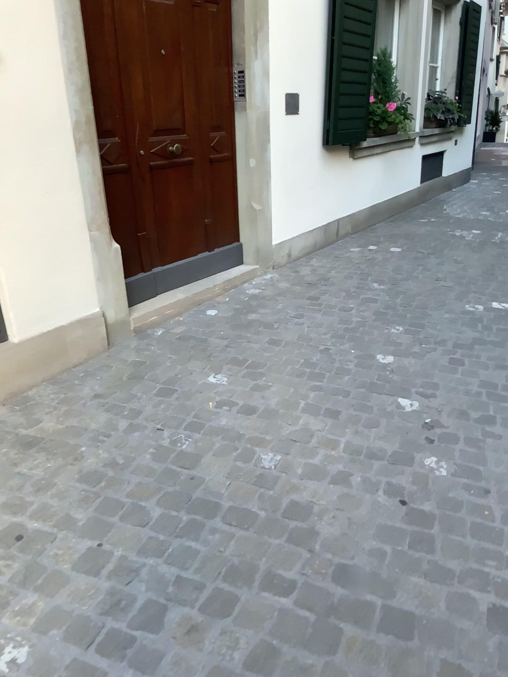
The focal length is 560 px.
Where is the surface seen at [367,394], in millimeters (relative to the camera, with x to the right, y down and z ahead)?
(538, 295, 2631)

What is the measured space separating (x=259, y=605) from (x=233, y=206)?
3144mm

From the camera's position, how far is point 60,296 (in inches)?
109

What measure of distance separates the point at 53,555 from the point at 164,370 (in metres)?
1.24

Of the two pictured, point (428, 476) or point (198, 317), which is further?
point (198, 317)

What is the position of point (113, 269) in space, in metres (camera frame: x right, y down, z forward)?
(-0.76, -0.34, 3.07)

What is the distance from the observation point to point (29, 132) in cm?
249

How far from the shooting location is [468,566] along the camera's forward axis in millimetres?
1661

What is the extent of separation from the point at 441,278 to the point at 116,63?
268 cm

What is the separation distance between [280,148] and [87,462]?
9.66ft

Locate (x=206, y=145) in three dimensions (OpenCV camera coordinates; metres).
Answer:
(-0.32, -1.26, 3.81)

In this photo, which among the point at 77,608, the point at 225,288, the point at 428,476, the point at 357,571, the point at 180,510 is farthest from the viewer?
the point at 225,288

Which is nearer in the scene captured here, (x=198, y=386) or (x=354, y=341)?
(x=198, y=386)

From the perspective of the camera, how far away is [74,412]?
247 centimetres

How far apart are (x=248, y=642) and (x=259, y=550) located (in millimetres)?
318

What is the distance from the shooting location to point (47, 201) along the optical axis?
2623 millimetres

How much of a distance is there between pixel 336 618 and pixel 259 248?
310cm

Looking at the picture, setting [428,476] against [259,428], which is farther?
[259,428]

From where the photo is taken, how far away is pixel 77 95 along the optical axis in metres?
2.70

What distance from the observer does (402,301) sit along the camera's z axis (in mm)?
3758

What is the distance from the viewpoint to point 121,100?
3148mm

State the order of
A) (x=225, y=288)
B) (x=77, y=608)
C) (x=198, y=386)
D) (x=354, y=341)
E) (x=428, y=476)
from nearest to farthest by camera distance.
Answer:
(x=77, y=608) → (x=428, y=476) → (x=198, y=386) → (x=354, y=341) → (x=225, y=288)

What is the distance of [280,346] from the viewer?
3.10 m
